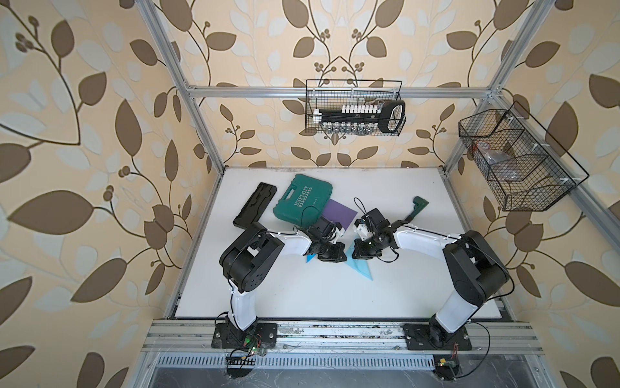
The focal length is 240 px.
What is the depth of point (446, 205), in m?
1.079
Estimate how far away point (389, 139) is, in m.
1.138
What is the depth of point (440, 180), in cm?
118.0
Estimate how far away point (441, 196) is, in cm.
111.0
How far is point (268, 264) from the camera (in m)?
0.501
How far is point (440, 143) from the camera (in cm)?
114.4
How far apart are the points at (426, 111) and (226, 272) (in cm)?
97.9
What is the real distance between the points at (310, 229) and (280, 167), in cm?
57.3
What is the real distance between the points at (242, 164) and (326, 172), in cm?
44.9
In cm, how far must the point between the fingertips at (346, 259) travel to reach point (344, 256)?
2.5
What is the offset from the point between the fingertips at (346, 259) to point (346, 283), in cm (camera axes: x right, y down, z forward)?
0.1, 8.6, -1.1
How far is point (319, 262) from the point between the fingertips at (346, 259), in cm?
11.0
